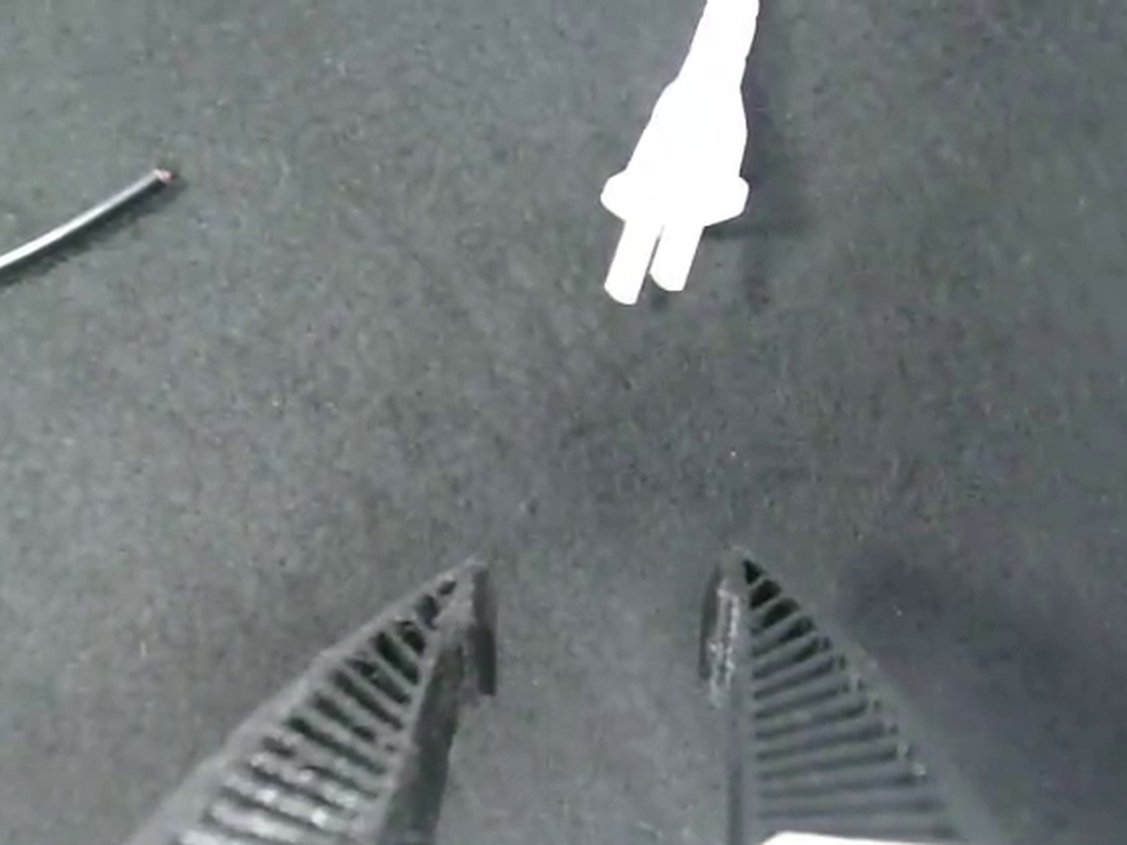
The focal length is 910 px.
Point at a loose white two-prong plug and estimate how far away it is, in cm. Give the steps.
Pixel: (680, 160)
Endpoints: (617, 301), (745, 68)
Apparent span = sqrt((745 - 617)^2 + (301 - 68)^2) = 266 px
Actual span: about 4.2 cm
Depth = focal length * actual span / apparent span = 910 * 4.2 / 266 = 14.4 cm
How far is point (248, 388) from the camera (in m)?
0.16
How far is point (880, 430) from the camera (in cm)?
14.5
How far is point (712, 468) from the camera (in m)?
0.15
